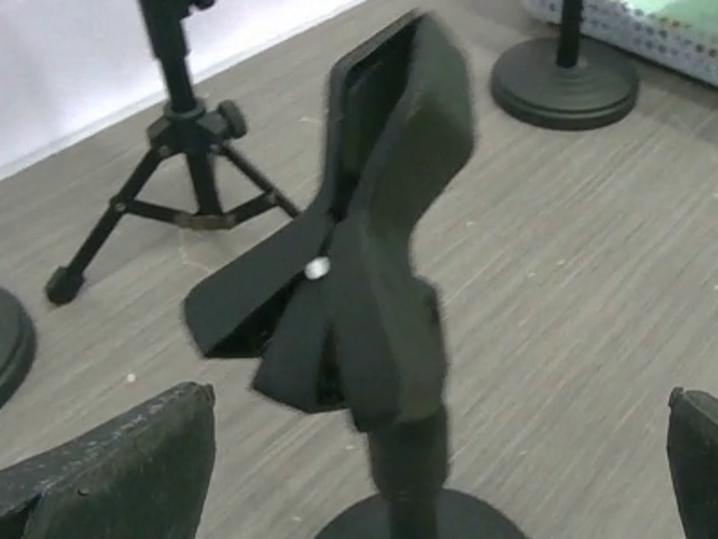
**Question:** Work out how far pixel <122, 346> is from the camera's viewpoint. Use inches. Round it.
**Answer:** 17 in

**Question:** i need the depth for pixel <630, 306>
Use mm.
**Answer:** 423 mm

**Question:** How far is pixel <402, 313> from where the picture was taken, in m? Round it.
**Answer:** 0.15 m

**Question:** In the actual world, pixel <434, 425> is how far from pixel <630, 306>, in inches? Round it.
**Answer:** 10 in

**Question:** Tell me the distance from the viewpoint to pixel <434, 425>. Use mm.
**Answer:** 216 mm

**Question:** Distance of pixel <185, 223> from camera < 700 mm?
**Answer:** Yes

